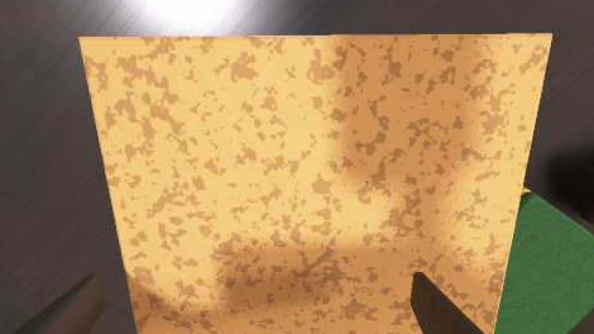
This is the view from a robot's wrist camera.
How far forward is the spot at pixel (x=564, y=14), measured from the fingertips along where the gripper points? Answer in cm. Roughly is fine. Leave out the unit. 11
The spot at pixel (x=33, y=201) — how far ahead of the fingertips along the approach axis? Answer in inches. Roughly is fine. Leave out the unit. 4
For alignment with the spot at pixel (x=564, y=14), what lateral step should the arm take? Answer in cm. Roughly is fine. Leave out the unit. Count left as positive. -13
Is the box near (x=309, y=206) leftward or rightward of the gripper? right
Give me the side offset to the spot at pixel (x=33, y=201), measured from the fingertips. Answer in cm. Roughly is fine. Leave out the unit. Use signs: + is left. +12
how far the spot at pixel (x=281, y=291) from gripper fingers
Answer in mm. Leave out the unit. 10
